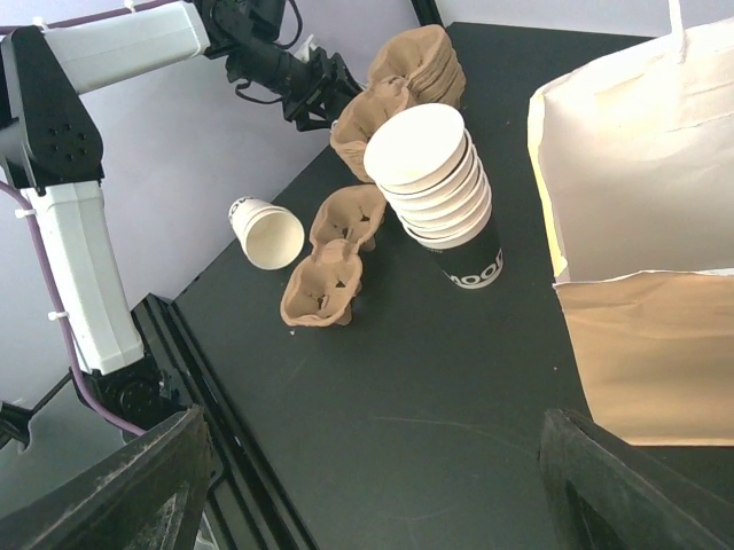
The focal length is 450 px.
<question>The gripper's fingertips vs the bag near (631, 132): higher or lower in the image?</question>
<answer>lower</answer>
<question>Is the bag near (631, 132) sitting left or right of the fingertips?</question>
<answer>right</answer>
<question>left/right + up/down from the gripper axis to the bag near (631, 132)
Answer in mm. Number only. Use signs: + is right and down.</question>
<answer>139, -37</answer>
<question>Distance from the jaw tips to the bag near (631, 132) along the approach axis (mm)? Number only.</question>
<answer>182</answer>
